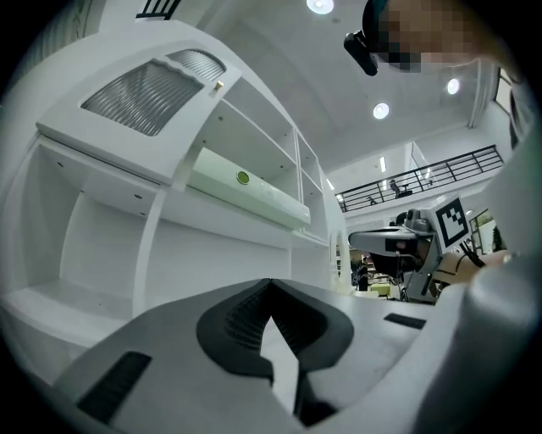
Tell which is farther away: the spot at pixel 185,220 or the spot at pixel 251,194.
The spot at pixel 185,220
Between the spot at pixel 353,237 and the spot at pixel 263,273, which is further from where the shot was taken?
The spot at pixel 263,273
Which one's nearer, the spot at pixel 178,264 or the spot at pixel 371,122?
The spot at pixel 178,264
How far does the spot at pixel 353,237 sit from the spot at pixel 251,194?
9.0 in
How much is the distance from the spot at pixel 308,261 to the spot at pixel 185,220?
24.8 in
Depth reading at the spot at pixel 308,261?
26.9 in
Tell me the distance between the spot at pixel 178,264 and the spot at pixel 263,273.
14.8 in
